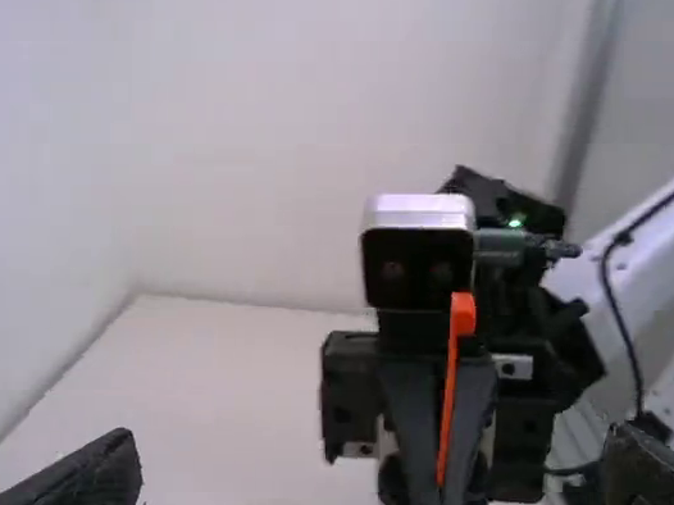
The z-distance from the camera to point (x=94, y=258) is 85 cm.
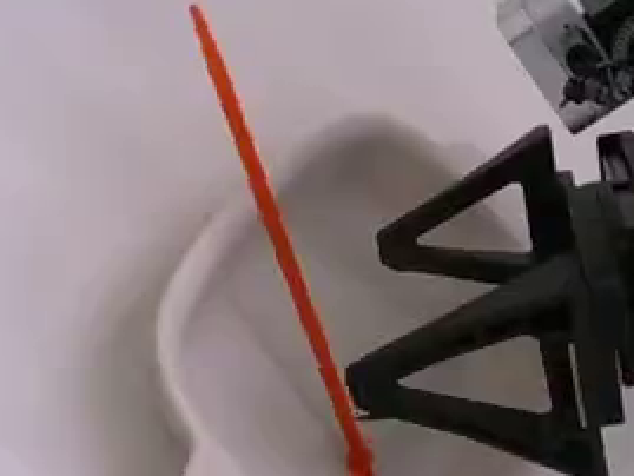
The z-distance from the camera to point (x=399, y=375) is 27 cm.
